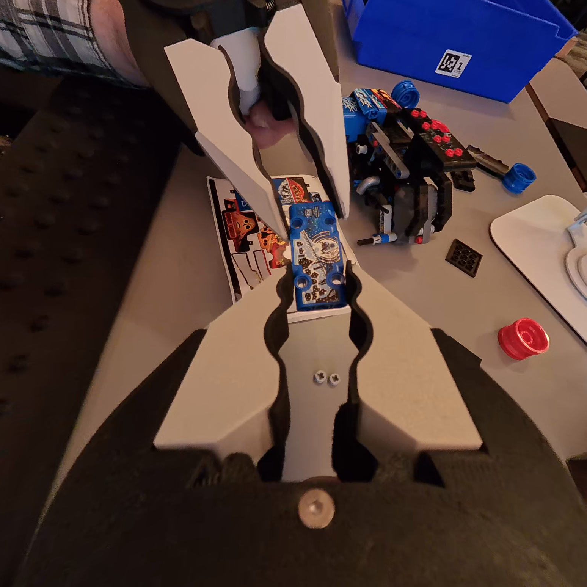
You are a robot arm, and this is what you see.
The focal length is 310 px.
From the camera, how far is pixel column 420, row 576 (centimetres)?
4.1 centimetres.

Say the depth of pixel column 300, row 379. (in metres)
0.203 metres.

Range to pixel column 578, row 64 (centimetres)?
254.6 centimetres.

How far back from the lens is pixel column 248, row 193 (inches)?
6.0 inches.

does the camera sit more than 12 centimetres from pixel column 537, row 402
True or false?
True.

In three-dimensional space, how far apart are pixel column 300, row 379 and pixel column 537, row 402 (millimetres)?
190 millimetres.

